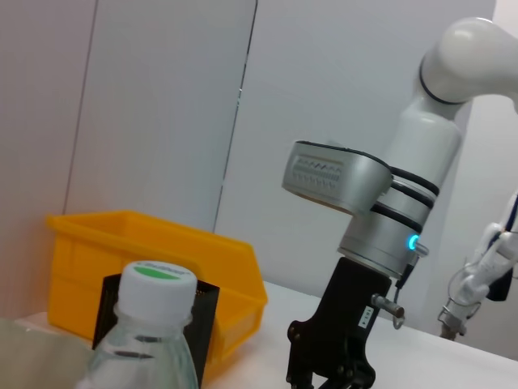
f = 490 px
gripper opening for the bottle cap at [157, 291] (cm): 3
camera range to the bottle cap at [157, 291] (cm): 20
